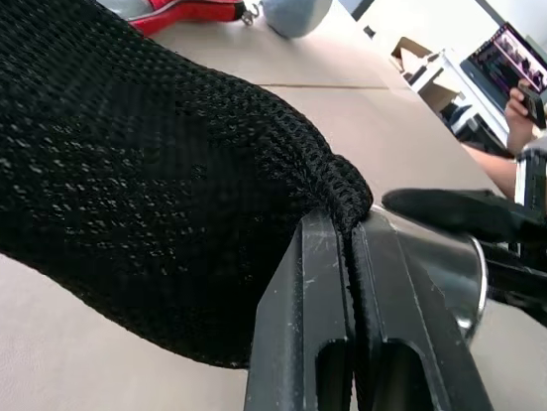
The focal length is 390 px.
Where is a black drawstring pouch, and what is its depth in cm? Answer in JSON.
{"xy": [134, 186], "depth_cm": 9.5}
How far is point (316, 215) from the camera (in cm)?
8.6
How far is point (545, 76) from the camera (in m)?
1.075
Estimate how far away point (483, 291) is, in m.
0.117
